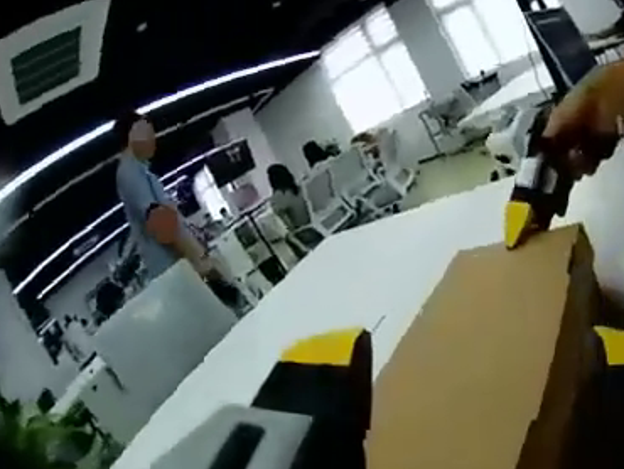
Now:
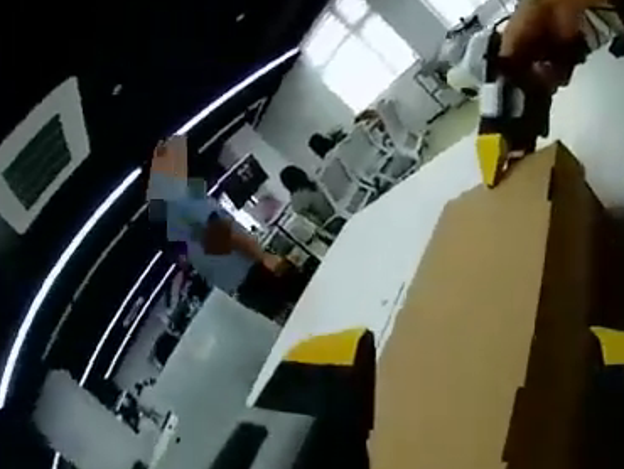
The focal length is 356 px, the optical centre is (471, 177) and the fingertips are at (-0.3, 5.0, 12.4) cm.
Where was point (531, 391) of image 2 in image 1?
[540, 424]
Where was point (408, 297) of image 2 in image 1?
[413, 328]
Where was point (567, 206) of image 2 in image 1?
[578, 281]
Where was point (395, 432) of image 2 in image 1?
[396, 447]
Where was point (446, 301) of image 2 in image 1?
[459, 341]
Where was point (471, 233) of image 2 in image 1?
[485, 286]
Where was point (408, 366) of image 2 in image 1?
[410, 389]
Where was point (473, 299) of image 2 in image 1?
[489, 344]
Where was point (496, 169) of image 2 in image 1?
[519, 234]
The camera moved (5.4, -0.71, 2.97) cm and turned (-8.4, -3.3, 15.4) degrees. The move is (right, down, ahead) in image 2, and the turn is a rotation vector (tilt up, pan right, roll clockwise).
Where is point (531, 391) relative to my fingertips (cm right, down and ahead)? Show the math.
Match in image 1: (540, 424)
Lens distortion: too large to triangulate
Depth ≈ 15.7 cm
Right of the camera ≈ 3.1 cm
Down from the camera ≈ 11.0 cm
From the fingertips = (right, down, depth) − fingertips = (3.1, 11.0, 15.7) − (-0.3, 5.0, 12.4) = (3.4, 6.0, 3.3) cm
If I closed now, would that point be between the fingertips? no
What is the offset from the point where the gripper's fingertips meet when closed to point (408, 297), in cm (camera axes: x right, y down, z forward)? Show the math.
Match in image 1: (413, 328)
Lens distortion: small
With the camera's turn undone = (413, 328) rotated by (8.4, 3.3, -15.4) degrees = (469, 276)
Parallax in x = 469 − 408 = 61 px
Pixels from centre = 469 − 471 = -2 px
Depth = (focal length × move right − pixels from centre × move ahead) / parallax = (356 × 5.4 − (-2) × 2.97) / 61 = (1922.4 − (-5.94)) / 61 = 1928.34 / 61 = 31.6 cm
Right of the camera ≈ -5.8 cm
Down from the camera ≈ 11.2 cm
From the fingertips = (right, down, depth) − fingertips = (-5.8, 11.2, 31.6) − (-0.3, 5.0, 12.4) = (-5.5, 6.2, 19.2) cm
If I closed now, would that point be between the fingertips? no
